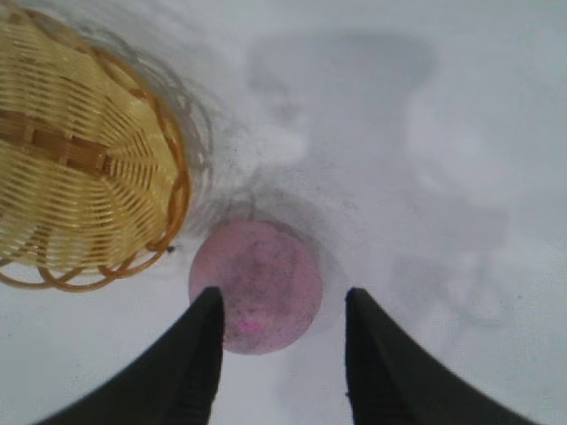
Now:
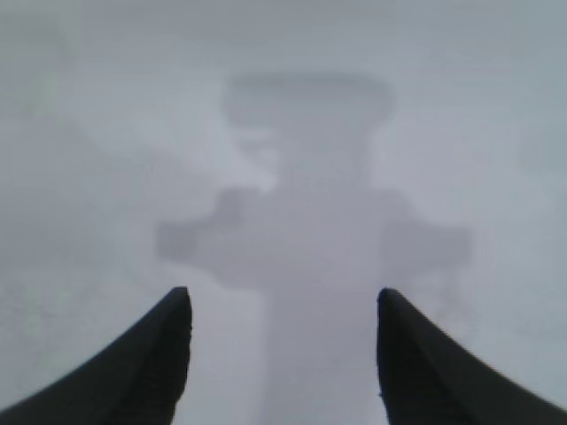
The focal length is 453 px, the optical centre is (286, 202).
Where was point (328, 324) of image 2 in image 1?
out of view
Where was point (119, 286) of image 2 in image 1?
[428, 202]
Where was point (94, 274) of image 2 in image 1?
[408, 180]
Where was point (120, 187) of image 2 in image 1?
[481, 95]
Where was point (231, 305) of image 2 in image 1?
[542, 265]
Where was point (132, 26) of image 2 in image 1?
out of view
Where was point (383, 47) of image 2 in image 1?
out of view
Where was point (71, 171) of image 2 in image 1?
[434, 59]
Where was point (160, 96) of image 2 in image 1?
out of view
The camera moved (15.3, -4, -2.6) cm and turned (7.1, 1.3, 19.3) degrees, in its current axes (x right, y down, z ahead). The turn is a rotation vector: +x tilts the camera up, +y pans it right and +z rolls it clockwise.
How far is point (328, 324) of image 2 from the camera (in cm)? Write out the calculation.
In image 1: out of view, so can't triangulate
Estimated depth: about 24.3 cm
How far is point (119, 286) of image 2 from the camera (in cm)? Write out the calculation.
In image 1: (428, 202)
Lens distortion: small
Without the rotation = (428, 202) rotated by (-7.1, -1.3, -19.3) degrees = (419, 212)
Parallax in x = 419 - 119 = 300 px
Pixels from centre = 419 - 286 = 133 px
Depth = (focal length * move right - pixels from centre * move ahead) / parallax = (453 * 15.3 - 133 * (-2.6)) / 300 = (6930.9 - (-345.8)) / 300 = 7276.7 / 300 = 24.3 cm
